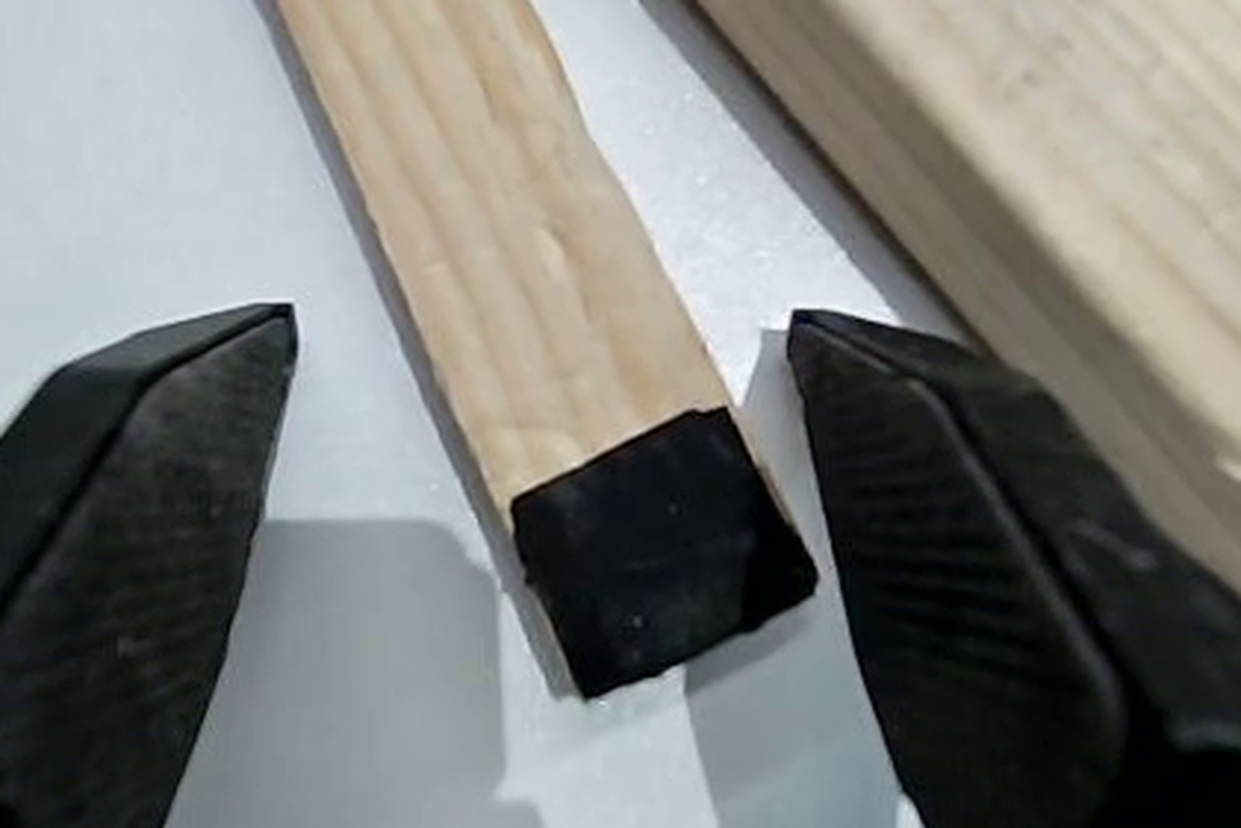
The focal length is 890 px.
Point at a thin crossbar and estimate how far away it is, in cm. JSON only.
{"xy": [443, 119], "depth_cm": 10.0}
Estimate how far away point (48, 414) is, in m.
0.07
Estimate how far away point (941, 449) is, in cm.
6.6
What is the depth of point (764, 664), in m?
0.09
